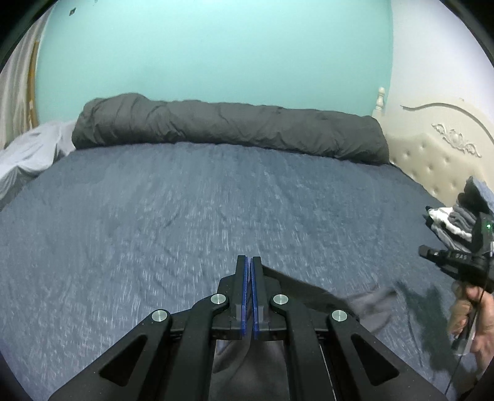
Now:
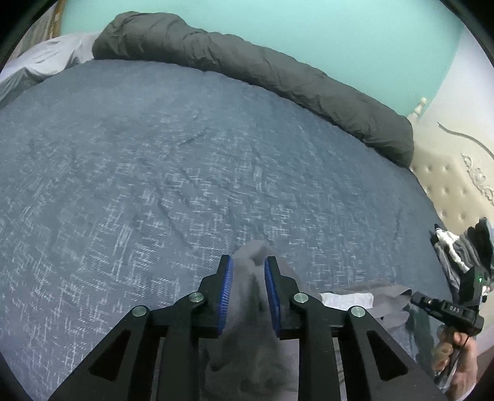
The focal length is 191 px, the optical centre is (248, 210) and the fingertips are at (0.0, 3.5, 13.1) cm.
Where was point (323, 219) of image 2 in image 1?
[287, 257]
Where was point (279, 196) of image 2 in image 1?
[244, 249]
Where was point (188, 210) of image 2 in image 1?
[174, 279]
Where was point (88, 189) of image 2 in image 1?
[104, 276]
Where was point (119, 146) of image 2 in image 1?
[118, 240]
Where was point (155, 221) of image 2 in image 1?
[154, 290]
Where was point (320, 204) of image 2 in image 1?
[284, 243]
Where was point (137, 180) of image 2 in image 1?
[136, 264]
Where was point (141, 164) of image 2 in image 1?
[137, 252]
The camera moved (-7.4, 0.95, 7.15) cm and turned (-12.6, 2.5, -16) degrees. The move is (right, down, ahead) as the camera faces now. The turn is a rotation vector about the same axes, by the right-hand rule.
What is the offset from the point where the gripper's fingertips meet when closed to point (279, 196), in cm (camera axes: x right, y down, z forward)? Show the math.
In image 1: (244, 249)
Lens distortion: small
Without the rotation = (244, 249) rotated by (12.6, -2.5, 16) degrees = (231, 203)
Disparity in x = 231 - 279 = -48 px
Pixels from centre = 231 - 248 = -17 px
Depth = (focal length * move right - pixels from centre * move ahead) / disparity = (191 * (-7.4) - (-17) * 7.15) / (-48) = (-1413.4 - (-121.55)) / (-48) = -1291.85 / (-48) = 26.9 cm
Right of the camera = (x - centre x) * depth / focal length = (279 - 248) * 26.9 / 191 = 4.4 cm
Down from the camera = (y - centre y) * depth / focal length = (196 - 210) * 26.9 / 191 = -2.0 cm
From the fingertips = (right, down, depth) - fingertips = (4.4, -2.0, 26.9) - (0.0, 3.5, 13.1) = (4.4, -5.5, 13.8) cm
Would closing now pinch that exact spot? no
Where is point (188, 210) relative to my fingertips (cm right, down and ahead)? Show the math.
In image 1: (174, 279)
Lens distortion: too large to triangulate
Estimated depth: about 18.9 cm
Right of the camera: about -6.1 cm
Down from the camera: about 0.0 cm
From the fingertips = (right, down, depth) - fingertips = (-6.1, 0.0, 18.9) - (0.0, 3.5, 13.1) = (-6.1, -3.5, 5.8) cm
Would closing now pinch that exact spot? no
